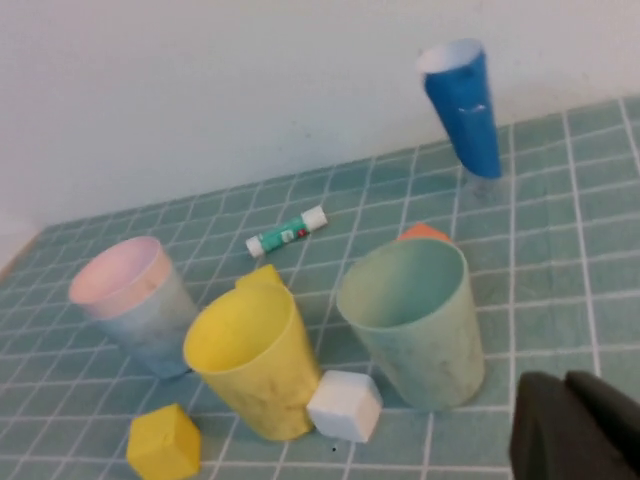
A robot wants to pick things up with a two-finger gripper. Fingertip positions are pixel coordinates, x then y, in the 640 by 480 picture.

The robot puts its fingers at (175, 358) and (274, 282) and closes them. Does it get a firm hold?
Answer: No

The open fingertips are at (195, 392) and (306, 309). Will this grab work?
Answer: Yes

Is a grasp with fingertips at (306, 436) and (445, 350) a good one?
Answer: No

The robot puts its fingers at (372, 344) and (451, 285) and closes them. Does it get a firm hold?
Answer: No

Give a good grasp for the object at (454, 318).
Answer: [[345, 342], [484, 288]]

